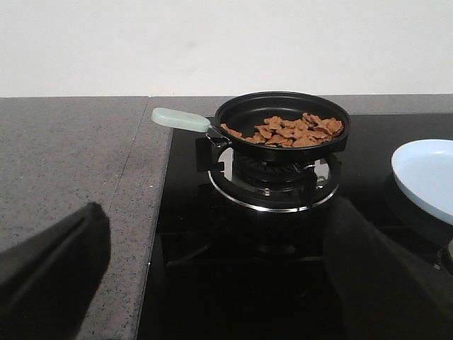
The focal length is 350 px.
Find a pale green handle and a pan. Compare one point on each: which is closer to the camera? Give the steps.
Pale green handle: at (172, 118), depth ≈ 36.3 cm
Pan: at (245, 111), depth ≈ 48.6 cm
Depths: 36.3 < 48.6
Answer: pale green handle
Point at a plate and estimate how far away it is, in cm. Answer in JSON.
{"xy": [422, 163], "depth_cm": 48.7}
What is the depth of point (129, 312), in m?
0.31
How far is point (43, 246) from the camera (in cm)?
7.5
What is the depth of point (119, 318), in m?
0.30
